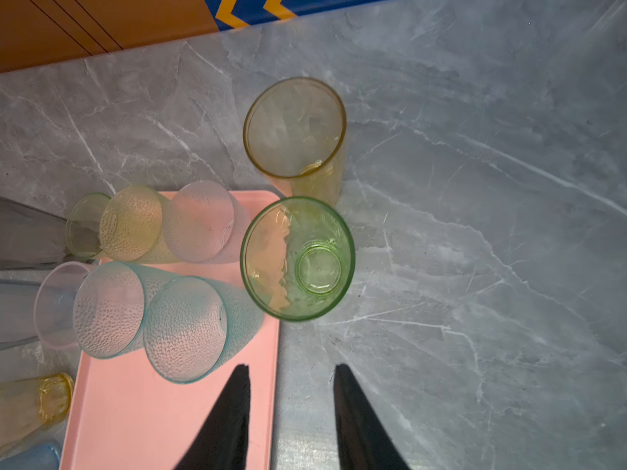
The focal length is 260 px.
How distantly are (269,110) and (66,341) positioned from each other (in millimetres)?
313

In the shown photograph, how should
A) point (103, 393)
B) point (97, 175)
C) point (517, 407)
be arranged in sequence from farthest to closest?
point (97, 175)
point (103, 393)
point (517, 407)

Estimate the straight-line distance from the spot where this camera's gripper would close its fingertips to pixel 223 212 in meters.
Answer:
0.181

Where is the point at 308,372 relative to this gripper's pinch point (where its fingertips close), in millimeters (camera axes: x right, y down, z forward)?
(-1, 97, 208)

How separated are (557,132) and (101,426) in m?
0.640

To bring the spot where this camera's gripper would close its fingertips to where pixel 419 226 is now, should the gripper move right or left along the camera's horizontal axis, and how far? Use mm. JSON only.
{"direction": "right", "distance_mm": 127}

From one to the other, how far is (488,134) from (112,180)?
0.530m

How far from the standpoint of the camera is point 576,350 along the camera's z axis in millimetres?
273

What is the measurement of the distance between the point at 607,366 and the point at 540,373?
0.055 meters

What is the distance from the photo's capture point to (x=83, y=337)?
0.226 metres

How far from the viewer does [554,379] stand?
0.272 m

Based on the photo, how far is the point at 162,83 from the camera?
414 mm

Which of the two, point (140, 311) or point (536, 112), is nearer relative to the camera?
point (140, 311)

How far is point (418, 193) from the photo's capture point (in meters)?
0.322

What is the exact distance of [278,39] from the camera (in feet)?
1.294

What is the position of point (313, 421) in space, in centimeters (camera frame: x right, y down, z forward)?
(-0.2, 19.1, 29.4)

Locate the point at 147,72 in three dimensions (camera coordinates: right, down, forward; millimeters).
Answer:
(-282, -257, 423)

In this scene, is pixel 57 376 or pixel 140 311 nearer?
pixel 140 311

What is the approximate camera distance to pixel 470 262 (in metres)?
0.301

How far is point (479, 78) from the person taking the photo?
336mm

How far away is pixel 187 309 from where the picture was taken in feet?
0.706

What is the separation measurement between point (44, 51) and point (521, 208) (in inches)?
32.53

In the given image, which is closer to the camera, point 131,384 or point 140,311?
point 140,311

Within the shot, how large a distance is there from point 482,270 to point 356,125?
217mm

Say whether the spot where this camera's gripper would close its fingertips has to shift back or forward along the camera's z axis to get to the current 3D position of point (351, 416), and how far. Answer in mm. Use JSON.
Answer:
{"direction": "back", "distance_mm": 24}

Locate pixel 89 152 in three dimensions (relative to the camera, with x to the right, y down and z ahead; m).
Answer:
(-0.374, -0.127, 0.412)

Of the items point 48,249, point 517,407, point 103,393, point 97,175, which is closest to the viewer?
point 517,407
